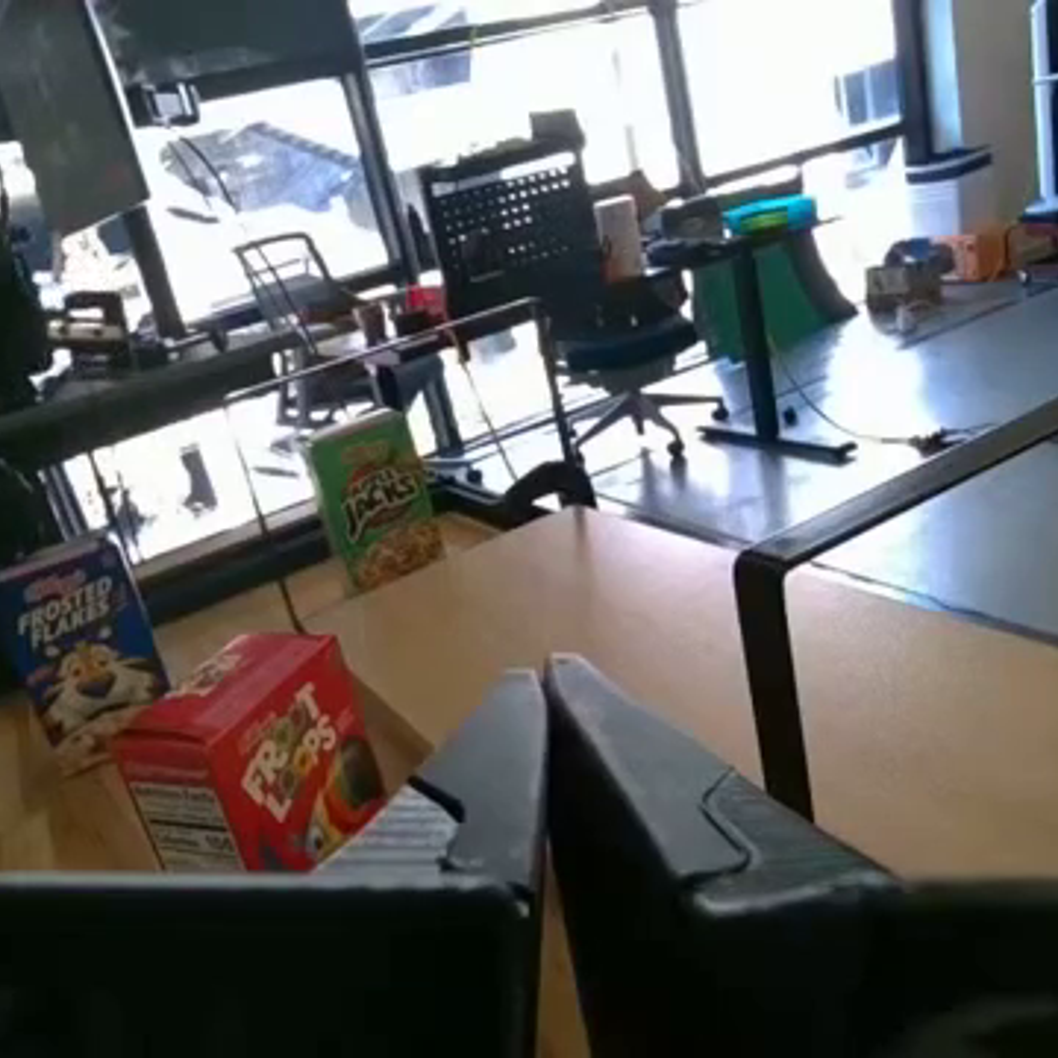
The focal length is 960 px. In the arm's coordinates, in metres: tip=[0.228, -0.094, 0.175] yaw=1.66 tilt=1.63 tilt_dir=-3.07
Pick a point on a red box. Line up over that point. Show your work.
Red box: at (242, 753)
Where the gripper would land: below the picture
Gap right in the picture ≈ -0.097 m
Gap up in the picture ≈ 0.162 m
Picture right, in the arm's axes = (cos(yaw), sin(yaw)) = (cos(1.66), sin(1.66)) = (-0.089, 0.996)
Picture up, in the arm's axes = (-sin(yaw), cos(yaw)) = (-0.996, -0.089)
Move = gap right × picture right + gap up × picture up = -0.097 × (-0.089, 0.996) + 0.162 × (-0.996, -0.089) = (-0.153, -0.111) m
New position = tip + move = (0.228, -0.094) + (-0.153, -0.111) = (0.075, -0.205) m
Length of the move = √((-0.153)² + (-0.111)²) = 0.189 m
Lined up before moving (within 0.02 m)? 0.189 ≥ 0.02, so no
